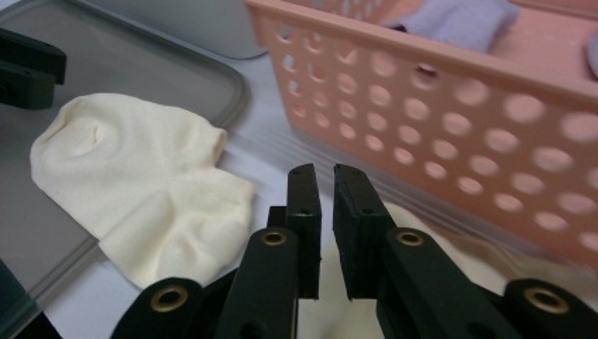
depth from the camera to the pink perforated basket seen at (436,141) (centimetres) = 12.0
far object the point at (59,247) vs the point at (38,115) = point at (38,115)
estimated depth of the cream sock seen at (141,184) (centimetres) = 15.7
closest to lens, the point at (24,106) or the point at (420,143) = point at (420,143)
